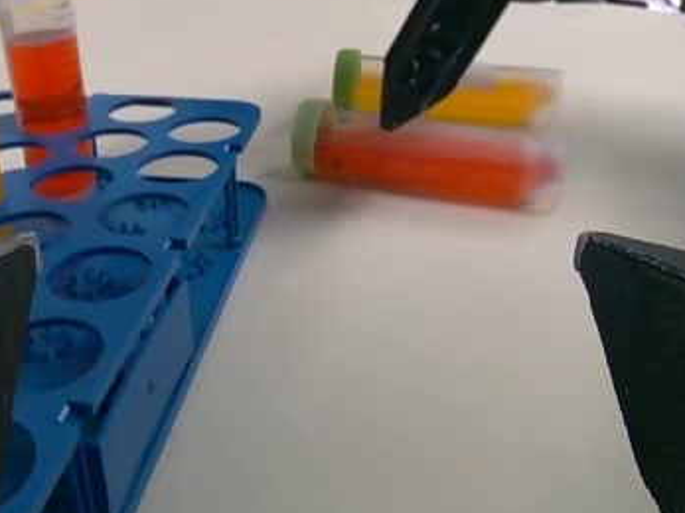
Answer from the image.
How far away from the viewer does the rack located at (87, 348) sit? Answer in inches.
About 7.3 in.
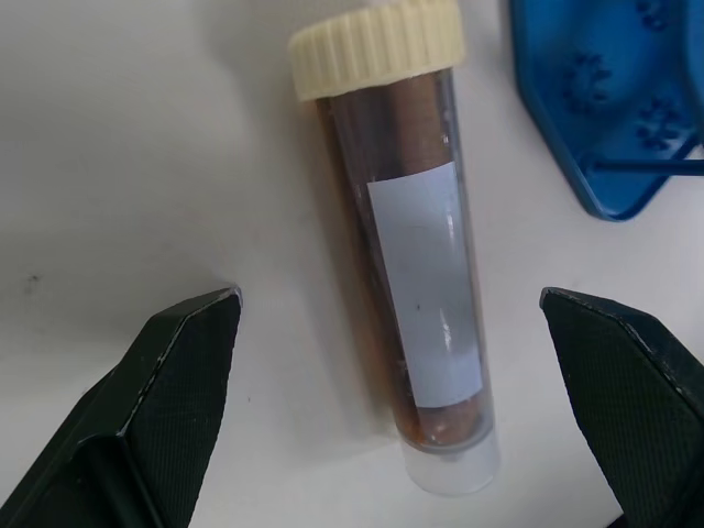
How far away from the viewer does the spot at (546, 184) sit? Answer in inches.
About 5.5 in.
